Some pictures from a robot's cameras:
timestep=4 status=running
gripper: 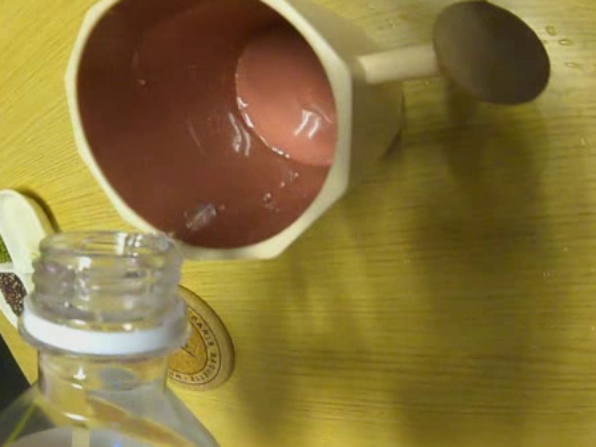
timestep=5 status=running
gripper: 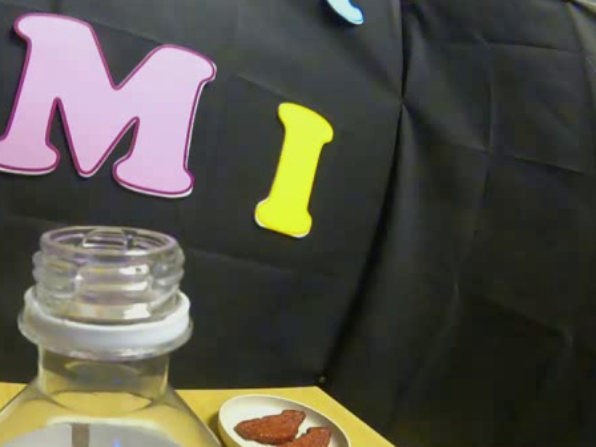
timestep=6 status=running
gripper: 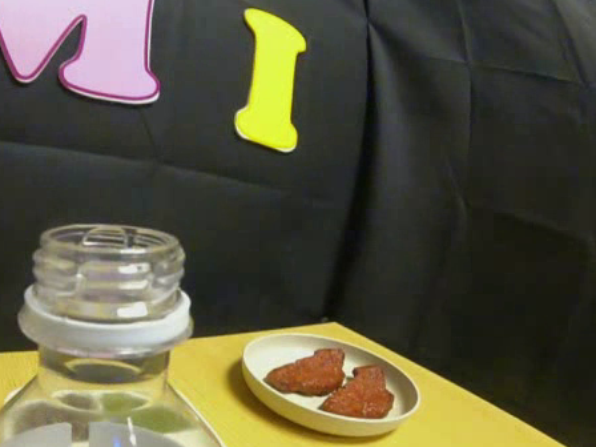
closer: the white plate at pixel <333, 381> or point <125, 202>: The white plate at pixel <333, 381>
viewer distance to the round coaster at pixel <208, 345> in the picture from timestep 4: 27.8 cm
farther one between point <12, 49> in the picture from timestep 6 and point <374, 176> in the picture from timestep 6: Point <374, 176> in the picture from timestep 6
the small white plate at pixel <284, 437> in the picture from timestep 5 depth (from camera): 52.4 cm
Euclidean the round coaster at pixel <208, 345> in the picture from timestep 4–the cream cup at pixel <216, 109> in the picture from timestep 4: 18.1 cm
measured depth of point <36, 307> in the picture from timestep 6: 6.8 cm
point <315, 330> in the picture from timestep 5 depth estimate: 105.0 cm
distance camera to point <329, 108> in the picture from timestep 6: 92.3 cm
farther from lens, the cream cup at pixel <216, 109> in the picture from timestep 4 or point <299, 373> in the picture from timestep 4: Point <299, 373> in the picture from timestep 4
